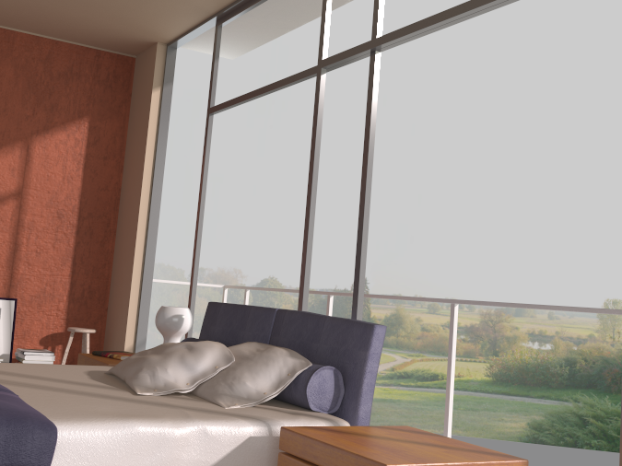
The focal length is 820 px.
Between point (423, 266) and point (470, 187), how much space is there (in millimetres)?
2636

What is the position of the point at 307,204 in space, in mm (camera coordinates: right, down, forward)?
(-21, -164, 4747)

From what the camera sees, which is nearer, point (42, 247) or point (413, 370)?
point (42, 247)

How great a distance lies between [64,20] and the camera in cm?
672

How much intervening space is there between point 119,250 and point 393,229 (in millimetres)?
16785

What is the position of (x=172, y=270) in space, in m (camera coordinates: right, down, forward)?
(-4.13, 1.11, 24.47)

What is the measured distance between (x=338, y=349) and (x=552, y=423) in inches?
810

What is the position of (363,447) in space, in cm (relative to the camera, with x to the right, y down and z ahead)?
(17, 68, 263)

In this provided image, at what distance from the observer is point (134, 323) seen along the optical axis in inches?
274

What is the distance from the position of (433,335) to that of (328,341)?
65.7 feet

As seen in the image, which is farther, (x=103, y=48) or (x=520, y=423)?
(x=520, y=423)

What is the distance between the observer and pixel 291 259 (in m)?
24.0

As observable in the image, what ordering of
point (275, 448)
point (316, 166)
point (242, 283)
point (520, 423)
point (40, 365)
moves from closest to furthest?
point (275, 448), point (40, 365), point (316, 166), point (520, 423), point (242, 283)

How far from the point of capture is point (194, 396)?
11.5 ft

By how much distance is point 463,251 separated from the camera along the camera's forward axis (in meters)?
23.3

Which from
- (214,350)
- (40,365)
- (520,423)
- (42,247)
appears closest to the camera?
(214,350)

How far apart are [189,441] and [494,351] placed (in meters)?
21.0

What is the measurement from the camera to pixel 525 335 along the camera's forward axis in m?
22.8

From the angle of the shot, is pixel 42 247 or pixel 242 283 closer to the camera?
pixel 42 247

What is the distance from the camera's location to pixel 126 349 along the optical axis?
6.91 meters

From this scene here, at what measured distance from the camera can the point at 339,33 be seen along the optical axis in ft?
80.0

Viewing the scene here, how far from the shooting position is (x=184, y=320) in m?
4.90

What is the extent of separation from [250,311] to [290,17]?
112 inches
